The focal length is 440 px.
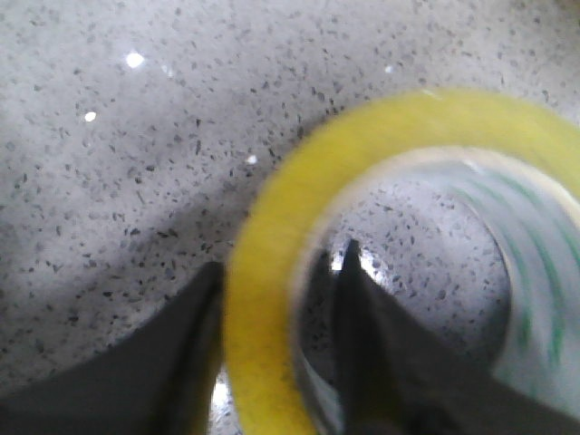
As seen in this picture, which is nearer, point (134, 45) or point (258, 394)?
point (258, 394)

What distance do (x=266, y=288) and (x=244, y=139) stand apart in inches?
2.62

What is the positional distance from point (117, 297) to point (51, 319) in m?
0.02

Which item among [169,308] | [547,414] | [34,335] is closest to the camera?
[547,414]

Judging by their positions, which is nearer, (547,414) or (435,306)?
(547,414)

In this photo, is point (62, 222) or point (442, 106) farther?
point (62, 222)

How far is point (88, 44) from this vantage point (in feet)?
0.49

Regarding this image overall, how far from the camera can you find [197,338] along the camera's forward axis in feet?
0.29

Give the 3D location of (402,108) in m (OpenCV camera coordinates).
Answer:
(0.026, -0.020, 0.102)

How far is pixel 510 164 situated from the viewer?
10.3 cm

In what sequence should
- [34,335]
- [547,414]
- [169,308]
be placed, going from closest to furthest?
[547,414]
[169,308]
[34,335]

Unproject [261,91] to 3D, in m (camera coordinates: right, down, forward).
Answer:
(-0.010, -0.036, 0.152)

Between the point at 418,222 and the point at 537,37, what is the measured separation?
0.08 meters

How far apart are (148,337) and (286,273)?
1.24 inches

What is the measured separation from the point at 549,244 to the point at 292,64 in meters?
0.10

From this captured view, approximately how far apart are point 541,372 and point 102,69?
0.560 feet

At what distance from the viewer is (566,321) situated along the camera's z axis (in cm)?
12.8

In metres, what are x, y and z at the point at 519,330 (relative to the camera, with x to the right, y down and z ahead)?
(0.075, 0.044, 0.148)

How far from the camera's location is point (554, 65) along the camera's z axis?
0.514 feet

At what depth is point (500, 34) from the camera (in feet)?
0.51

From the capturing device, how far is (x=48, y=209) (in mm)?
146

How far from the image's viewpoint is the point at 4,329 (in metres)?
0.14

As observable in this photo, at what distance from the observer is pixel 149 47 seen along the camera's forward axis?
0.495 ft
